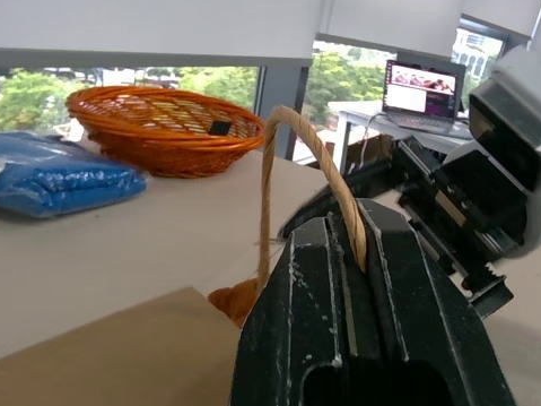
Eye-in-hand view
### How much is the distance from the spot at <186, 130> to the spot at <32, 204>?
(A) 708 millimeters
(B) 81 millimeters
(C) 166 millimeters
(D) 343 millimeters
D

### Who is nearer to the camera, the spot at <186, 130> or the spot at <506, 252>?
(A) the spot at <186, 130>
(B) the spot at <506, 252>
B

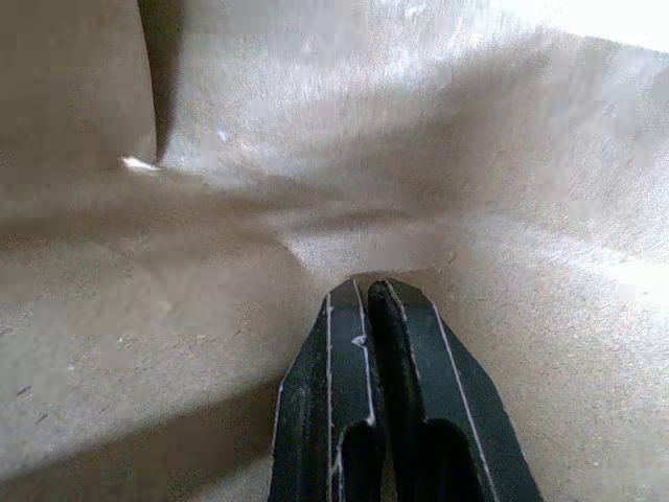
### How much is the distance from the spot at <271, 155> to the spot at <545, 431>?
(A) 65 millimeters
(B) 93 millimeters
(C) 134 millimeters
B

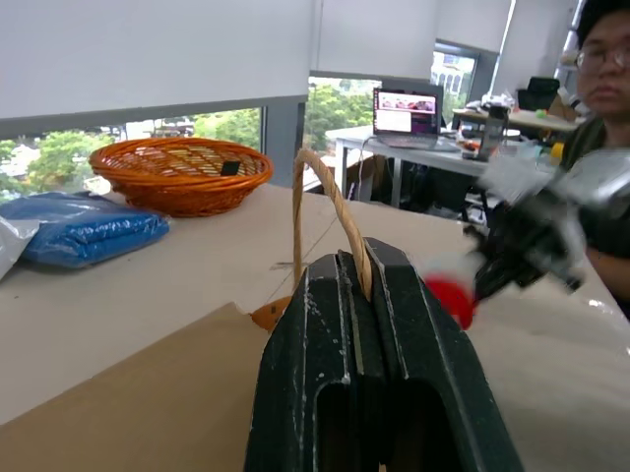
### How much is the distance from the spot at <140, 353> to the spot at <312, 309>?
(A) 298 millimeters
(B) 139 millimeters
A

